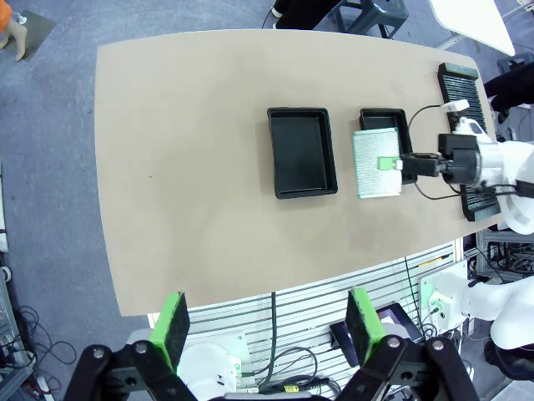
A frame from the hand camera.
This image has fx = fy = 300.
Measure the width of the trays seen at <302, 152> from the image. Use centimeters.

13.1 centimeters

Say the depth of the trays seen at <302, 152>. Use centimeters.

64.6 centimeters

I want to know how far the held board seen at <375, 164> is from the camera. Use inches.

19.9 inches

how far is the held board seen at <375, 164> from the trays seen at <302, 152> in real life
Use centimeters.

18.6 centimeters

